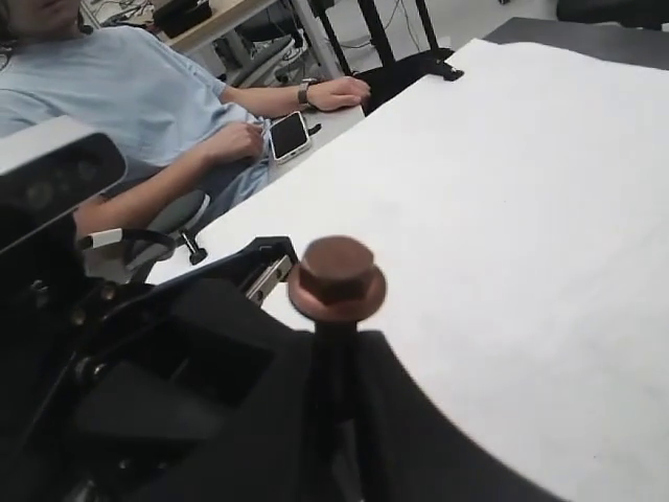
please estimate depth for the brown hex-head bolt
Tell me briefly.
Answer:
In this image, the depth of the brown hex-head bolt is roughly 9.7 centimeters.
